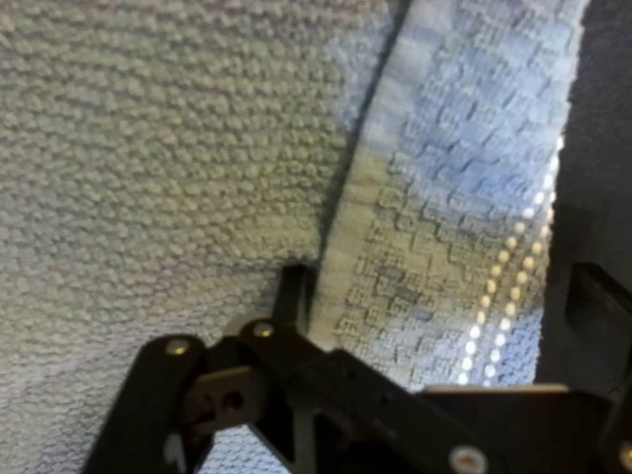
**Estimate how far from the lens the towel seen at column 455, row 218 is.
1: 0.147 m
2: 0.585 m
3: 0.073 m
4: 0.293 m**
1

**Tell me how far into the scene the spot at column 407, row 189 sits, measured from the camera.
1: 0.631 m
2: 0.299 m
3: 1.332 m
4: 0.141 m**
4

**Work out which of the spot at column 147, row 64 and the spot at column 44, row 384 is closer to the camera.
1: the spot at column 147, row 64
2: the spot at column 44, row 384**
1

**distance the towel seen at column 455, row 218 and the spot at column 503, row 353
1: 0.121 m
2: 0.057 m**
2

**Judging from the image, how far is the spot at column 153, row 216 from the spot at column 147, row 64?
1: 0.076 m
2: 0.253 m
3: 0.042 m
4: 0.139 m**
3

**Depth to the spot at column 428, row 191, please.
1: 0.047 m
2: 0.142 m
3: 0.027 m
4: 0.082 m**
2

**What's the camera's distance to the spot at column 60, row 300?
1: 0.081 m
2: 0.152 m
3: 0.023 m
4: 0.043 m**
2

